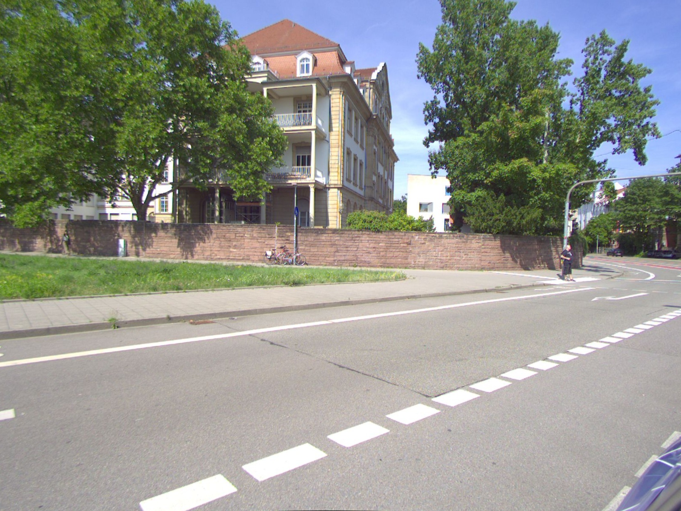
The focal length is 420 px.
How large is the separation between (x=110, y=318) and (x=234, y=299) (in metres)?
3.29

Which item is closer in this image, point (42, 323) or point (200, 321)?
point (42, 323)

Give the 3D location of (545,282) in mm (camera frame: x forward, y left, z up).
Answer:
(19608, -9411, -1174)

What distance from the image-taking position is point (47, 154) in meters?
24.9

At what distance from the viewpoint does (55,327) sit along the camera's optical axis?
7110 millimetres

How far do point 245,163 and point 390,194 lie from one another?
1794 inches

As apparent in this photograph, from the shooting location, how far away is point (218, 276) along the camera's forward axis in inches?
580

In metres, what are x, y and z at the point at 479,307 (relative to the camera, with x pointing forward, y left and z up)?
(11.22, -3.67, -1.32)

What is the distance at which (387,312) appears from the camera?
10083 millimetres

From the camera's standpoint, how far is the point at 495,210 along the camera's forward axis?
27220mm

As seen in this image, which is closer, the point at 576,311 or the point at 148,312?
the point at 148,312

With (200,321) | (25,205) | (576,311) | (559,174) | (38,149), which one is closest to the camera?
(200,321)

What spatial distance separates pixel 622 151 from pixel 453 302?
71.9 feet

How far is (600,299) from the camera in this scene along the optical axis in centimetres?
1358

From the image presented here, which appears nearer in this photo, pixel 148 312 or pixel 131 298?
pixel 148 312

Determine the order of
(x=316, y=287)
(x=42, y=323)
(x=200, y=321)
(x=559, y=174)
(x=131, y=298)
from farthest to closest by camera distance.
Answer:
1. (x=559, y=174)
2. (x=316, y=287)
3. (x=131, y=298)
4. (x=200, y=321)
5. (x=42, y=323)

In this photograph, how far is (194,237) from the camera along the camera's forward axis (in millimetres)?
26342

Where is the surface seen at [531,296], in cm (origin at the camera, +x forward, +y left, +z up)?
(1449, -648, -132)

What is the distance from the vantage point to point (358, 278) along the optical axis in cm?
1608

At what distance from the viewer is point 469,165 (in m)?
29.2

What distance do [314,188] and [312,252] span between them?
13.7 metres

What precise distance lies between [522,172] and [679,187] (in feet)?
200

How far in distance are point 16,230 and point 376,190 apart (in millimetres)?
35949
